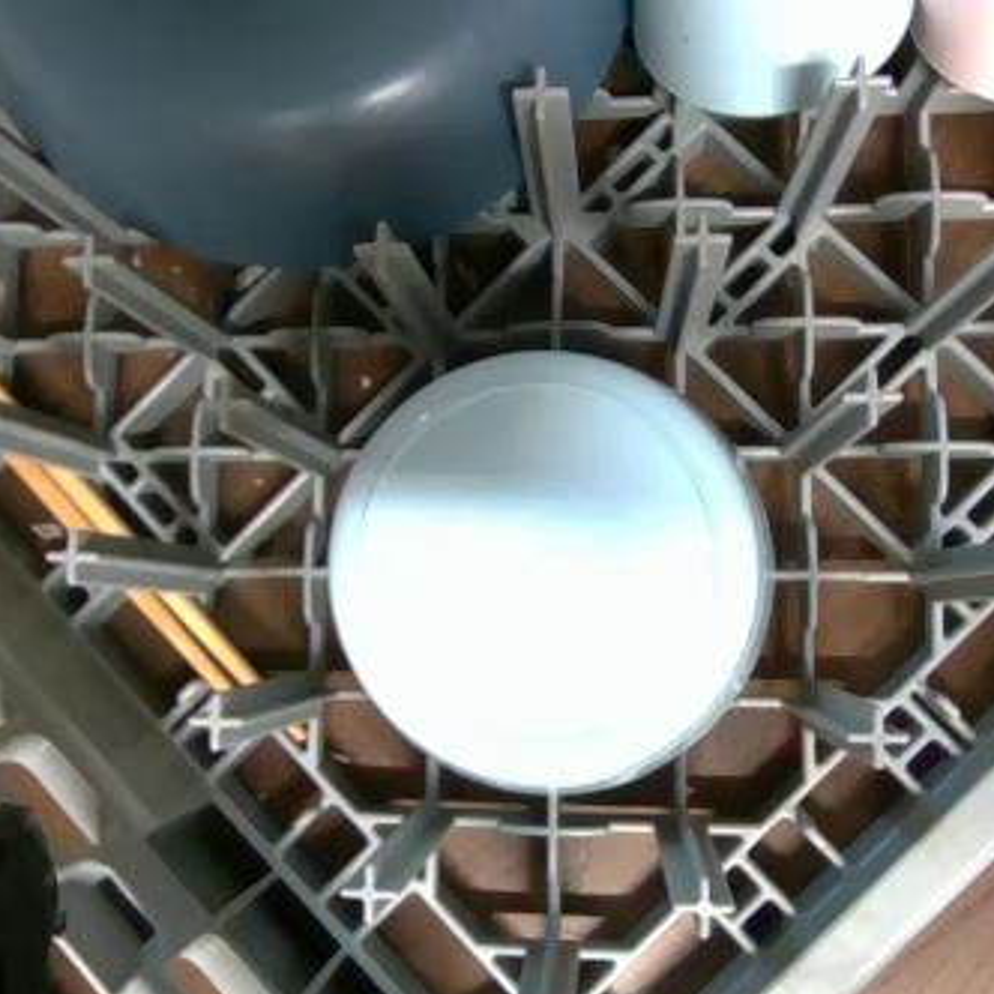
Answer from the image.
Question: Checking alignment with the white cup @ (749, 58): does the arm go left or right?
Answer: right

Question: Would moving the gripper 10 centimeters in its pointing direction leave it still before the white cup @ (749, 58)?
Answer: yep

